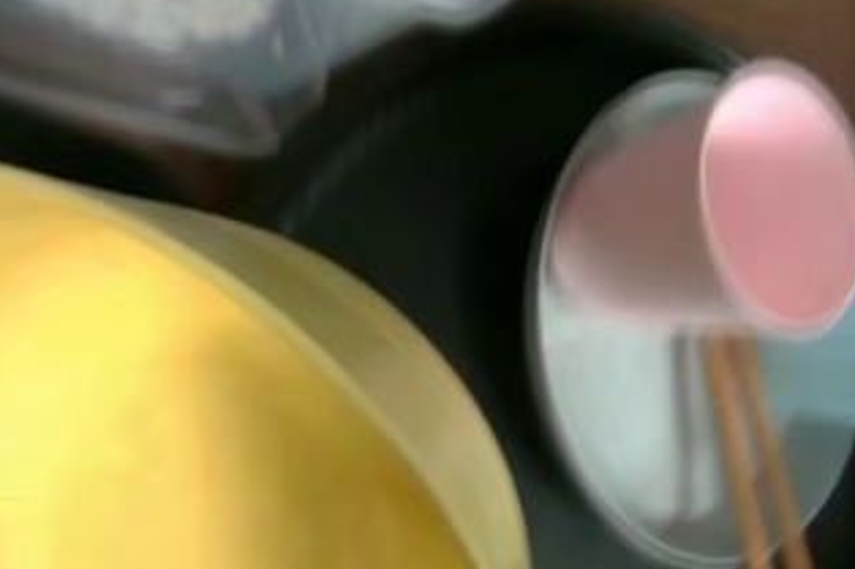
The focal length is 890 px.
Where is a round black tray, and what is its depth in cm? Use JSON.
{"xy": [415, 172], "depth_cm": 28.3}
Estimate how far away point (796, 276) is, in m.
0.275
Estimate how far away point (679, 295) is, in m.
0.258
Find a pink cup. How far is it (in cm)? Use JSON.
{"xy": [761, 249], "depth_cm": 28.0}
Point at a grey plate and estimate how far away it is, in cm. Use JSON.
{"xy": [622, 387], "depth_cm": 32.9}
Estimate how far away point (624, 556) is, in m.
0.330
